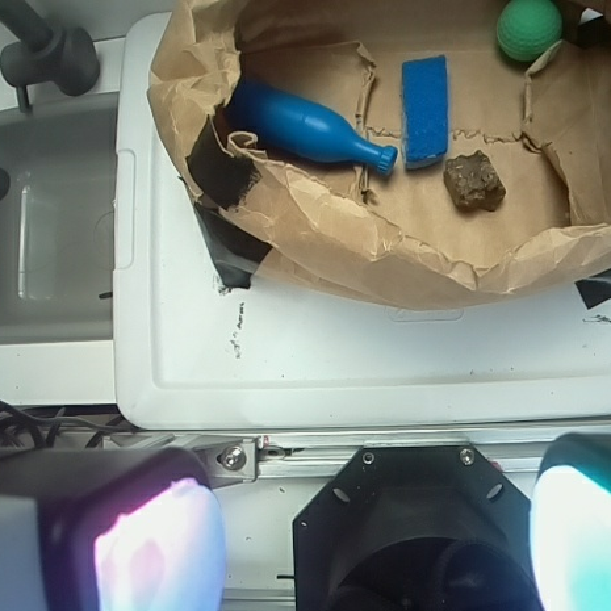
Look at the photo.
Seen by the camera, which item is not farther right, the green ball located at <531, 29> or the blue sponge strip located at <425, 93>?

the blue sponge strip

Which way should the camera turn, right or left, for the white board located at <422, 362> to leave the frame before whatever is at the centre of the current view does?

left

Which would a vertical shutter slit moving right-to-left across the frame expose last, the blue bowling-pin bottle located at <305, 126> or the green ball located at <531, 29>?

the blue bowling-pin bottle

Which side edge of the image does the blue sponge strip located at <425, 93> manage to be nearer to than the blue bowling-pin bottle located at <305, 126>, left or right?

right

If the robot kept only the right half of the image, would the part of the white board located at <422, 362> still be visible?

yes

